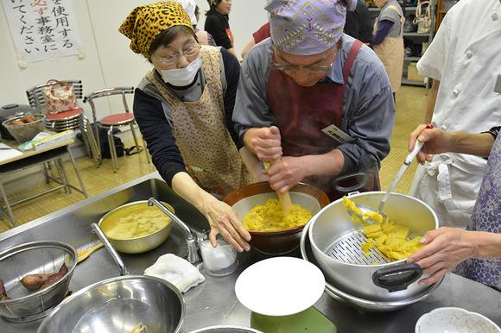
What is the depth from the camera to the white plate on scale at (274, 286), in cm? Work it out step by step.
Opposite edges: (234, 286), (325, 286)
True size parallel to the image plane ≈ 22.5 cm
Size in the image = 325 - 234 = 91 px
Focal length ≈ 390 px
Depth = focal length × true size / size in the image = 390 × 22.5 / 91 = 96.4 cm
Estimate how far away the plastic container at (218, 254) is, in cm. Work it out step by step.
Opposite edges: (201, 256), (237, 256)
True size parallel to the image plane ≈ 11.7 cm
Size in the image = 237 - 201 = 36 px
Depth = focal length × true size / size in the image = 390 × 11.7 / 36 = 126.8 cm
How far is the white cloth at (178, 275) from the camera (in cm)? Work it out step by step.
Opposite edges: (156, 260), (202, 283)
True size parallel to the image plane ≈ 16.1 cm
Size in the image = √((202 - 156)² + (283 - 260)²) = 51 px
Depth = focal length × true size / size in the image = 390 × 16.1 / 51 = 123.1 cm
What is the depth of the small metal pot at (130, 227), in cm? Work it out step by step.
Opposite edges: (97, 225), (172, 225)
True size parallel to the image plane ≈ 27.4 cm
Size in the image = 172 - 97 = 75 px
Depth = focal length × true size / size in the image = 390 × 27.4 / 75 = 142.5 cm
